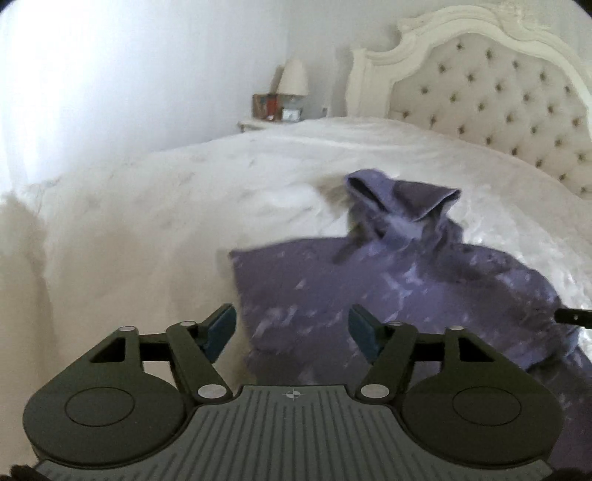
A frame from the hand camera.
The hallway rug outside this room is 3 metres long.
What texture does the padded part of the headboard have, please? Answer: Tufted with buttons
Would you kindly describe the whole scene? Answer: The view looks over a dark gripper towards a bed with a pale cover and an ornate, cream-framed headboard. A dark purple piece of clothing with a patchy pattern is spread on the bed. In the background, a small lamp stands beside a few items near a plain, light-coloured wall.
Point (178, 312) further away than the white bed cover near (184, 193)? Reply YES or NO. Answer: NO
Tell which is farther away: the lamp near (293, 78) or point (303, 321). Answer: the lamp near (293, 78)
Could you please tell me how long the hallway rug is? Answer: The hallway rug is 3 metres long.
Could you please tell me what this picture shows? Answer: A robot gripper's two dark fingers are in front of a bed with a rumpled dark purple garment lying on it.
